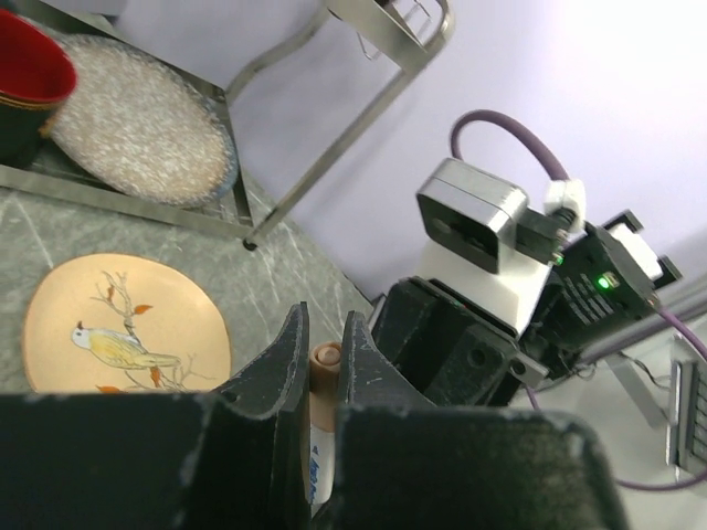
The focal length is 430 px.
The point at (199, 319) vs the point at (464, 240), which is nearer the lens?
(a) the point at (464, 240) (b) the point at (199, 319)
a
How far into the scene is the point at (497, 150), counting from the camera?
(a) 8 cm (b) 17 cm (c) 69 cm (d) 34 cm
c
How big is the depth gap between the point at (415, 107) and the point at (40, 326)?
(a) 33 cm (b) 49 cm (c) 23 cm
a
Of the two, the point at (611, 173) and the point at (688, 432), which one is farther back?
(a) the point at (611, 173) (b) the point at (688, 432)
a
